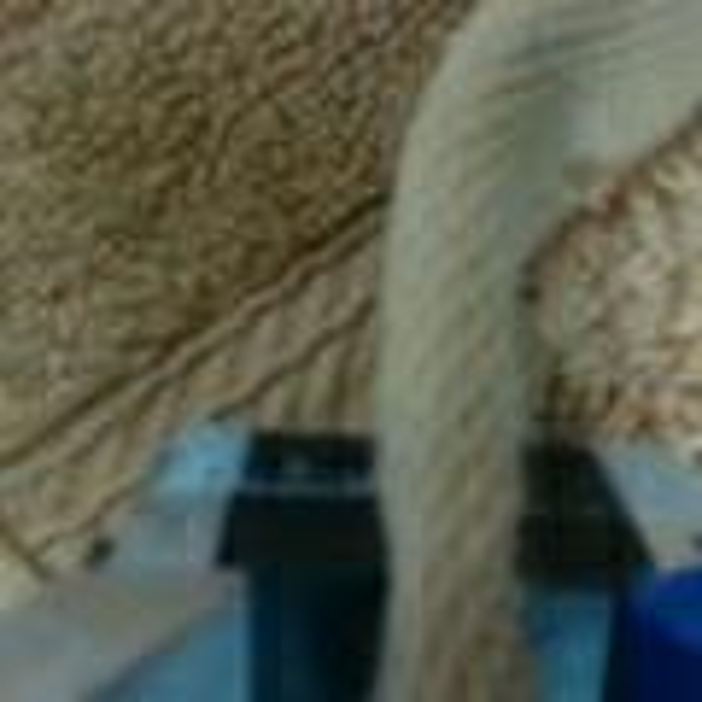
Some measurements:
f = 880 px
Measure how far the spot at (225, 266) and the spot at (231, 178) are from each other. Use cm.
roughly 1.2 centimetres
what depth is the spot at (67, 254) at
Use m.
roughly 0.122 metres
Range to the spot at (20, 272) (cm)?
roughly 12.2 centimetres
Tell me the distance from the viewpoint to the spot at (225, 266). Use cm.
roughly 12.2 centimetres
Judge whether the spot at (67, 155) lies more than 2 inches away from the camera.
yes
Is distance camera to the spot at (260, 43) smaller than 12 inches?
yes
